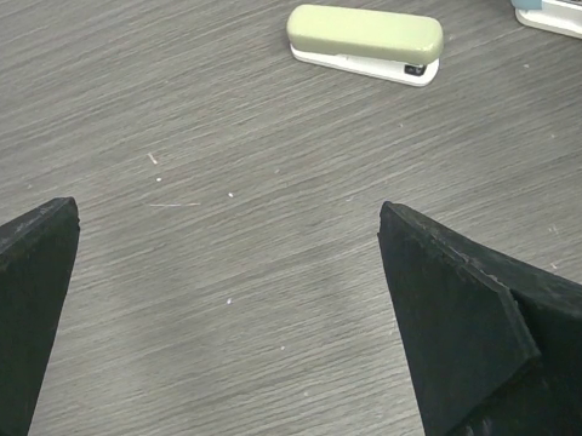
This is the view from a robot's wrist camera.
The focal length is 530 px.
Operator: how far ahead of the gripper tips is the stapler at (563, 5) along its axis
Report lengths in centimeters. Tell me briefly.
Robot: 21.0 centimeters ahead.
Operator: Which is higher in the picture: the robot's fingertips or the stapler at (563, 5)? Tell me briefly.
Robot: In the picture, the stapler at (563, 5) appears higher than the robot's fingertips.
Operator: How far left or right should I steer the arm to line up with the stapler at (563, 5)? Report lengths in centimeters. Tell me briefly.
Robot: For the stapler at (563, 5): 22.0 centimeters right.
